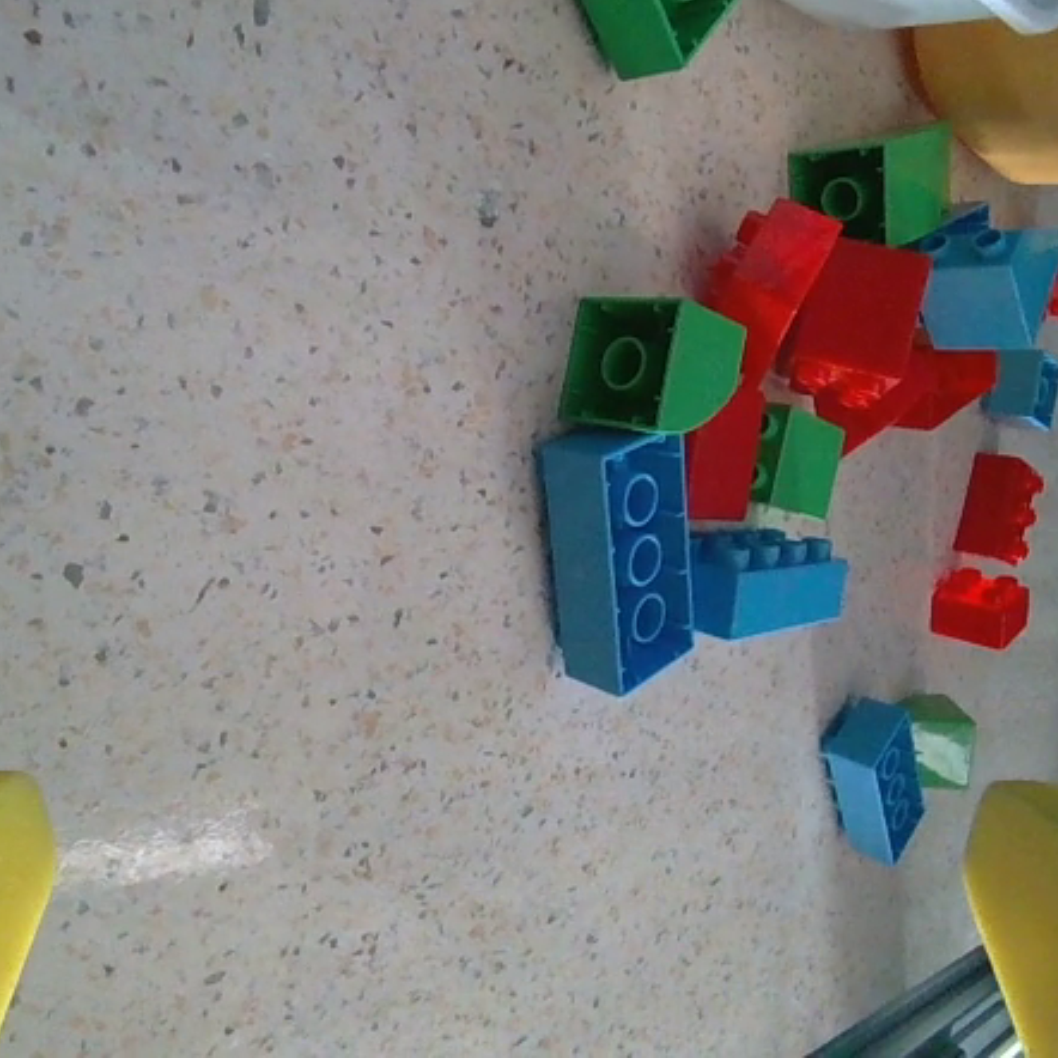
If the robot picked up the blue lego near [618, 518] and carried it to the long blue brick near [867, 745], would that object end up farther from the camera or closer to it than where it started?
farther
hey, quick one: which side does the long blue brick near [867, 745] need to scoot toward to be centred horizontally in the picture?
left
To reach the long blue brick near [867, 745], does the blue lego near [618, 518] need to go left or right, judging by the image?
right
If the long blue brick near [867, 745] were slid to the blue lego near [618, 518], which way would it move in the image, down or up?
up
